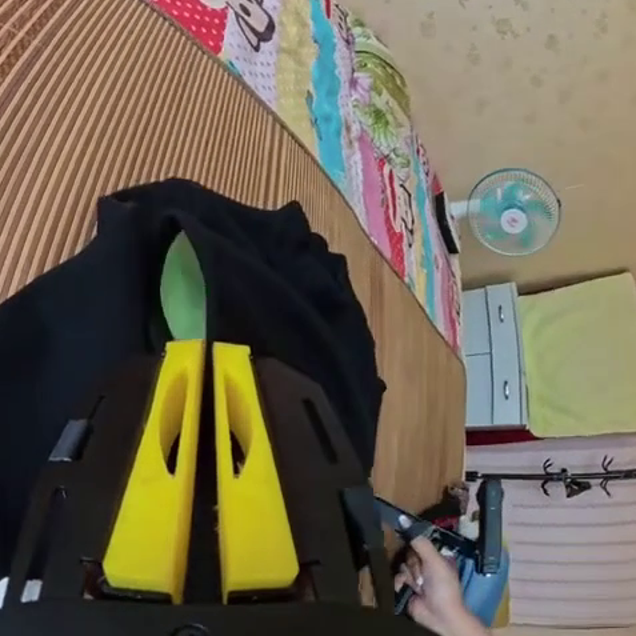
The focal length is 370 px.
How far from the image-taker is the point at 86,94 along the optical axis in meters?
0.217

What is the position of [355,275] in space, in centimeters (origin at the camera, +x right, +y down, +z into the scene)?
(6.1, -6.8, 60.8)

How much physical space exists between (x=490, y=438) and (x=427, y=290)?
165.8 centimetres

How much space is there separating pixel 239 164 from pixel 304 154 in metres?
0.169

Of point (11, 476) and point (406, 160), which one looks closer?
point (11, 476)

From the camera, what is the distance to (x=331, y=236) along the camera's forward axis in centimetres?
54.2

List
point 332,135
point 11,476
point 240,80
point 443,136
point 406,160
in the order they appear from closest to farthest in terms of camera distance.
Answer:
point 11,476 < point 240,80 < point 332,135 < point 406,160 < point 443,136

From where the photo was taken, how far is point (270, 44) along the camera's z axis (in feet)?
1.618

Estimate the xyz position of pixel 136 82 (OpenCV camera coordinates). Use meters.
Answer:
(-0.139, -0.208, 0.260)

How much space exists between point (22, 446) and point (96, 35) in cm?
32.6

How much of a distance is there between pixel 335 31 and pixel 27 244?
3.108ft

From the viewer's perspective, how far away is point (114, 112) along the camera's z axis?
0.777ft

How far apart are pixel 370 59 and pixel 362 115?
21.6cm

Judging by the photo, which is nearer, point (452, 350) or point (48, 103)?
point (48, 103)

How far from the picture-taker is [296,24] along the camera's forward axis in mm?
603

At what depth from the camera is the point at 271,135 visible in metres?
0.436

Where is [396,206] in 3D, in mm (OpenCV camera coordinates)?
(202, -274, 921)

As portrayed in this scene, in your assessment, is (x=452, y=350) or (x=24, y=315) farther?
(x=452, y=350)

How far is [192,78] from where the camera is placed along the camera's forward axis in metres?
0.327

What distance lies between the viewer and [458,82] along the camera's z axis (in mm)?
1137

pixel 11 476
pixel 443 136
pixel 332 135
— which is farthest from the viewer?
pixel 443 136

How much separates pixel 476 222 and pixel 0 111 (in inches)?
60.37

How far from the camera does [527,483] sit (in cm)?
213.8
